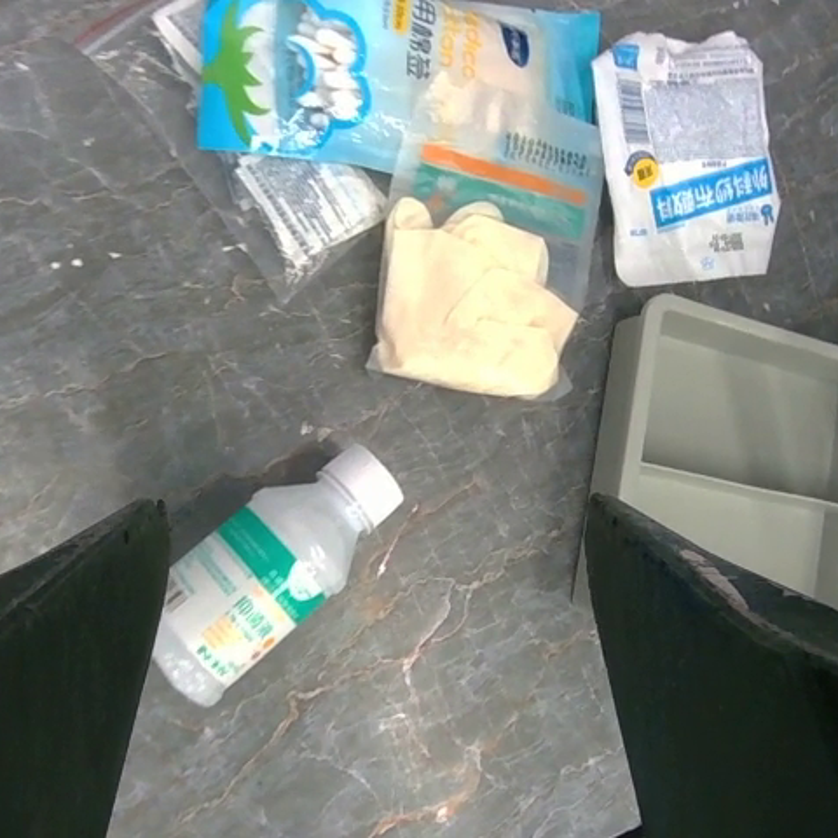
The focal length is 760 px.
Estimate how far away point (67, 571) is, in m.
0.10
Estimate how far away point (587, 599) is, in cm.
33.2
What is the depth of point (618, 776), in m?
0.34
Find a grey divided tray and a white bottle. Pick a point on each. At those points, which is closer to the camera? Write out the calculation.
Grey divided tray: pixel (781, 444), depth ~ 37.1 cm
White bottle: pixel (255, 576), depth ~ 24.6 cm
Compare the depths: 24.6 < 37.1
Closer: white bottle
